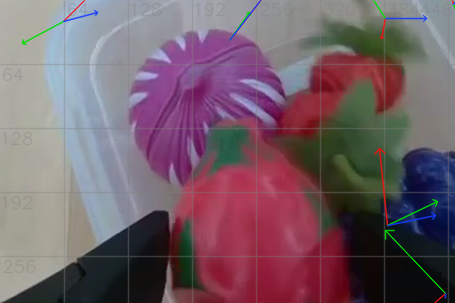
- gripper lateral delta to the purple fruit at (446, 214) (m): right by 0.05
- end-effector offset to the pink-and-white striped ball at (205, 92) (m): left by 0.02, up by 0.03, forward by 0.02
